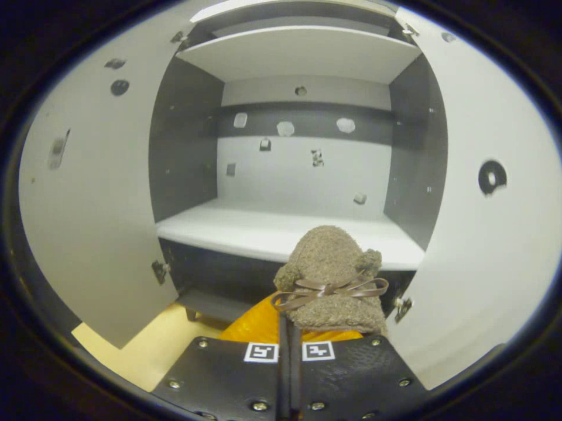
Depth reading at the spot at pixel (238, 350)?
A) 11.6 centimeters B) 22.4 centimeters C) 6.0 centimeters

C

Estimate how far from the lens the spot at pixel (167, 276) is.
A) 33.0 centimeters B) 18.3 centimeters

A

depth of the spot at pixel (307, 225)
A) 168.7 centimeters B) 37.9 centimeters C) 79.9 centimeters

B

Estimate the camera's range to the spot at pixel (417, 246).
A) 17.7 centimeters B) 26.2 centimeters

B

